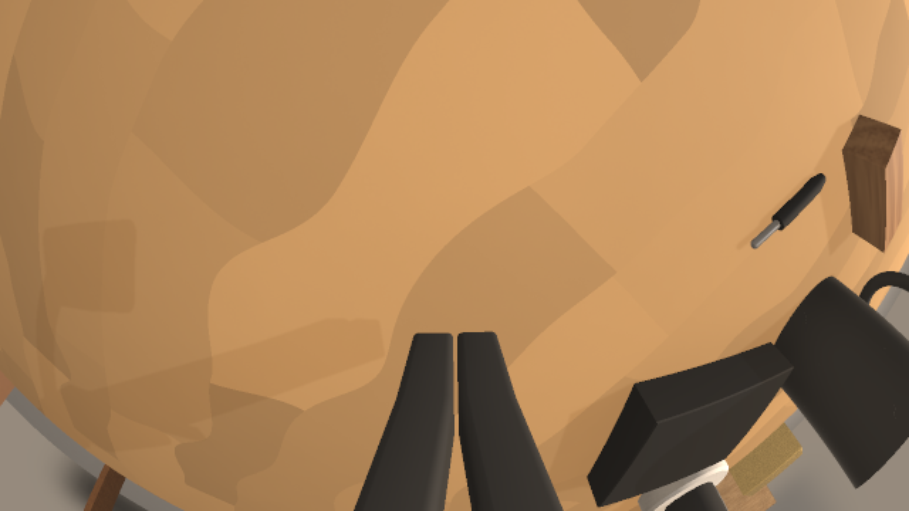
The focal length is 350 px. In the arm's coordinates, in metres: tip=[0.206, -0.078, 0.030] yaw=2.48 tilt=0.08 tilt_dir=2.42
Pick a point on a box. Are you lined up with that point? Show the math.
Box: pixel (685, 422)
Going straight down, the gripper lands at: (448, 302)
Offset right in the picture ~ 0.105 m
Offset up in the picture ~ -0.063 m
Picture right, in the arm's axes = (cos(yaw), sin(yaw)) = (cos(2.48), sin(2.48)) = (-0.789, 0.614)
Picture up, in the arm's axes = (-sin(yaw), cos(yaw)) = (-0.614, -0.789)
Move = offset right * picture right + offset up * picture up = 0.105 * (-0.789, 0.614) + (-0.063) * (-0.614, -0.789) = (-0.044, 0.114) m
New position = tip + move = (0.206, -0.078) + (-0.044, 0.114) = (0.162, 0.036) m
Distance to move = sqrt((-0.044)**2 + 0.114**2) = 0.122 m
Lined up (within 0.02 m)? 0.122 >= 0.02, so no
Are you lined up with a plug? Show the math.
Plug: pixel (791, 209)
Going straight down, the gripper lands at: (448, 302)
Offset right in the picture ~ 0.144 m
Offset up in the picture ~ 0.033 m
Picture right, in the arm's axes = (cos(yaw), sin(yaw)) = (cos(2.48), sin(2.48)) = (-0.789, 0.614)
Picture up, in the arm's axes = (-sin(yaw), cos(yaw)) = (-0.614, -0.789)
Move = offset right * picture right + offset up * picture up = 0.144 * (-0.789, 0.614) + 0.033 * (-0.614, -0.789) = (-0.134, 0.062) m
New position = tip + move = (0.206, -0.078) + (-0.134, 0.062) = (0.072, -0.016) m
Distance to move = sqrt((-0.134)**2 + 0.062**2) = 0.148 m
Lined up (within 0.02 m)? 0.148 >= 0.02, so no
